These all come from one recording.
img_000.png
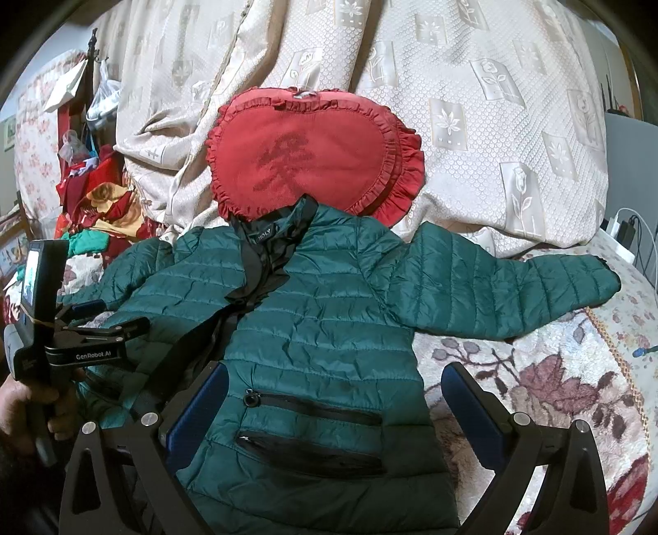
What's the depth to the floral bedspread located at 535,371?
Around 24.8 cm.

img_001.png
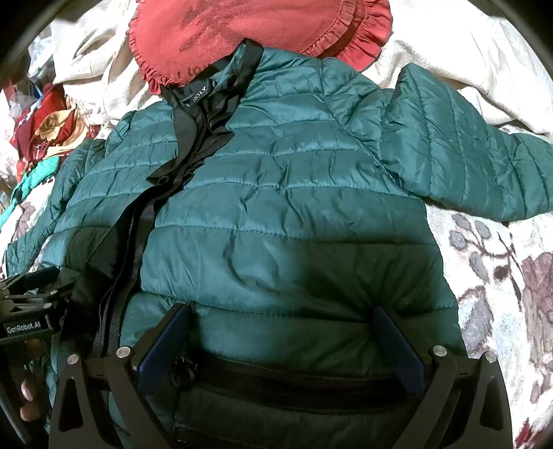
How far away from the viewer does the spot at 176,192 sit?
Around 16.6 cm.

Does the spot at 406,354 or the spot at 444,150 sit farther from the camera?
The spot at 444,150.

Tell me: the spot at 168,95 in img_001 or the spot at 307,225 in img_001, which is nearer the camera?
The spot at 307,225 in img_001.

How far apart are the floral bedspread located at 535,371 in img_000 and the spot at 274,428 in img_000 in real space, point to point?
Around 33.1 cm.

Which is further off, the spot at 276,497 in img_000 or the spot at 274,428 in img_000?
The spot at 274,428 in img_000.

